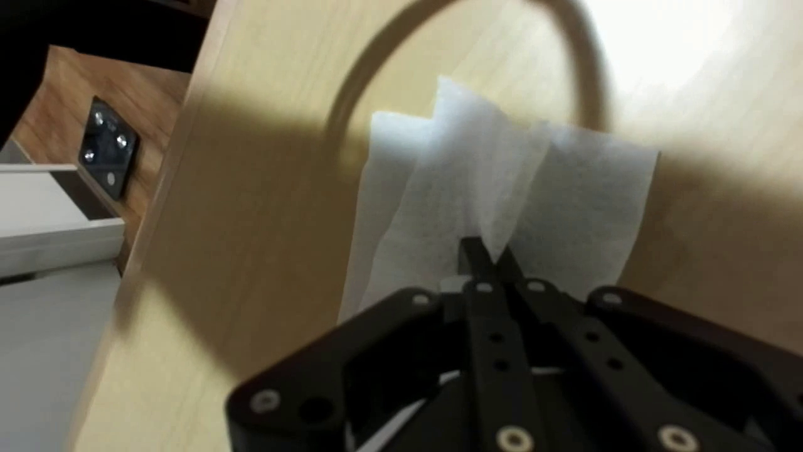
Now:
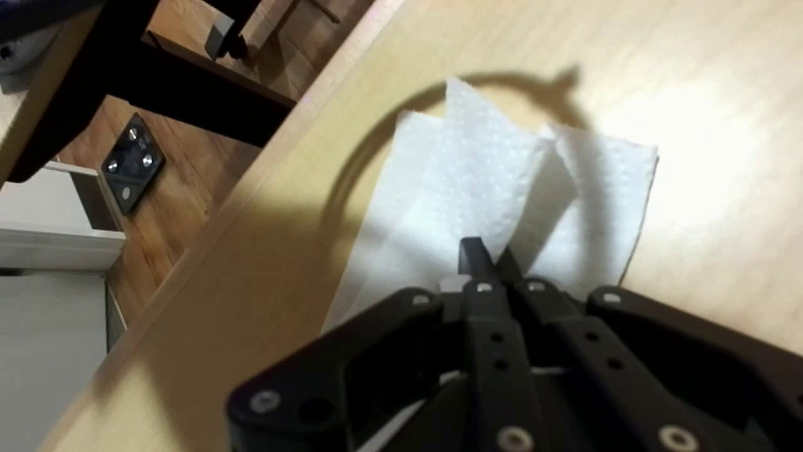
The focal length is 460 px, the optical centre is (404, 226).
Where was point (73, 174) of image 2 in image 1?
[53, 173]
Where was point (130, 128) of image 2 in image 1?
[95, 113]
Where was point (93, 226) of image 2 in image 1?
[88, 218]
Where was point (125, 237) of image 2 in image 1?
[124, 222]
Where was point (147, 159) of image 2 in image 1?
[120, 140]
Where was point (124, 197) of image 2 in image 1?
[110, 183]
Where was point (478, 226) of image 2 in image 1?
moved
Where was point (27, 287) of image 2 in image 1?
[44, 289]
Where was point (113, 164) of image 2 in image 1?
[89, 154]
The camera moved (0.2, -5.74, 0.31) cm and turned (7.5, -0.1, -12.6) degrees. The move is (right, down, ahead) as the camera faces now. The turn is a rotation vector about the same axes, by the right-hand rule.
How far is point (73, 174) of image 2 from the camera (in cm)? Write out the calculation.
Same point in image 1: (53, 173)
Lens distortion: small
Corrected for the turn = (53, 173) rotated by (-7.5, 0.1, 12.6) degrees = (73, 159)
Parallax in y = 159 - 174 = -15 px
Pixels from centre = 159 - 226 = -67 px
Depth = (focal length * move down - pixels from centre * move ahead) / parallax = (460 * (-5.74) - (-67) * 0.31) / (-15) = (-2640.4 - (-20.77)) / (-15) = -2619.63 / (-15) = 174.6 cm
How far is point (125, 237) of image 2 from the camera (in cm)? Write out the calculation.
Same point in image 1: (124, 222)
Lens distortion: small
Corrected for the turn = (124, 222) rotated by (-7.5, 0.1, 12.6) degrees = (126, 221)
Parallax in y = 221 - 237 = -16 px
Pixels from centre = 221 - 226 = -5 px
Depth = (focal length * move down - pixels from centre * move ahead) / parallax = (460 * (-5.74) - (-5) * 0.31) / (-16) = (-2640.4 - (-1.55)) / (-16) = -2638.85 / (-16) = 164.9 cm
